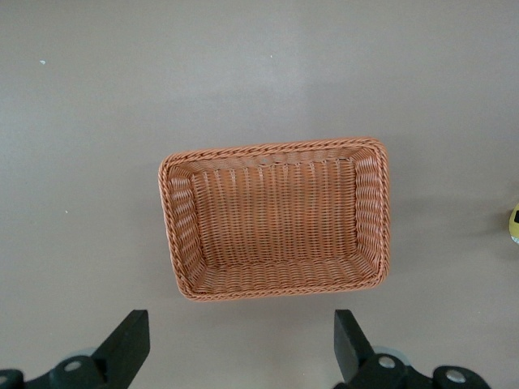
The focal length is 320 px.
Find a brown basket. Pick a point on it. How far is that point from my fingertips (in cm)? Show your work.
Where the fingertips would meet: at (242, 316), depth ≈ 16.4 cm
Brown basket: at (276, 149), depth ≈ 45.9 cm
Ahead = object depth − fingertip depth = 45.9 − 16.4 = 29.5 cm
Right of the fingertips ≈ 3.2 cm
Down from the fingertips ≈ -13.3 cm
Straight-line distance = √(ahead² + right² + down²) = √(29.5² + 3.2² + (-13.3)²) = 32.5 cm
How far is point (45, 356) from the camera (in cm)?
59.9
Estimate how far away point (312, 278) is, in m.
0.522
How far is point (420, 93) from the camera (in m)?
0.504
